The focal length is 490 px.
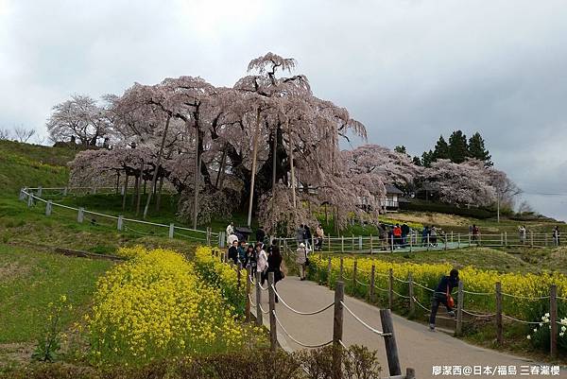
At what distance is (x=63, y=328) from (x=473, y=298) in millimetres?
9093

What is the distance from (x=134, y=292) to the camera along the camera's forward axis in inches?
329

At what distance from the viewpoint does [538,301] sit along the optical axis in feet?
29.9

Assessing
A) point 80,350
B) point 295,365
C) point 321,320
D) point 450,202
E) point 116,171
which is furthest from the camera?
point 450,202

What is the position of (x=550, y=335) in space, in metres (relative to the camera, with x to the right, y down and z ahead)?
(4.51, 2.48, 8.33)

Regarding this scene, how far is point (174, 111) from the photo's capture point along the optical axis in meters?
30.3

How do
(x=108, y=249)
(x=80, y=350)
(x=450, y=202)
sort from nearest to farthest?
1. (x=80, y=350)
2. (x=108, y=249)
3. (x=450, y=202)

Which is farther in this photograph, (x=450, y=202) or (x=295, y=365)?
(x=450, y=202)

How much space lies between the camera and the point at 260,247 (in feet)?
48.0

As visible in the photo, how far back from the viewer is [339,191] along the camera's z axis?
31.4m

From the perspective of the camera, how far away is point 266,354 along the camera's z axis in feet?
14.5

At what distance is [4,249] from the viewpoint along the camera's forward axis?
64.2 feet

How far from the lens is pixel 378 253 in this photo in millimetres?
27125

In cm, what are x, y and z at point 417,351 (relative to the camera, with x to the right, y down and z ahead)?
(235, 285, 867)

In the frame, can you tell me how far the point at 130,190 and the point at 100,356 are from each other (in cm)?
4062

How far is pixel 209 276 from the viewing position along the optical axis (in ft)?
45.0

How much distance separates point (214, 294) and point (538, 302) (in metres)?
6.31

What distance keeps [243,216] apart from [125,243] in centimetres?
1152

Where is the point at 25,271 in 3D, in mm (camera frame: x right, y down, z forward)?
(-8016, 2550, 15273)

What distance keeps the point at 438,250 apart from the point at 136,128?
29094 millimetres

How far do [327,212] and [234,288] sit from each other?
25.0 meters

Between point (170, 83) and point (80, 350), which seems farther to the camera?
point (170, 83)
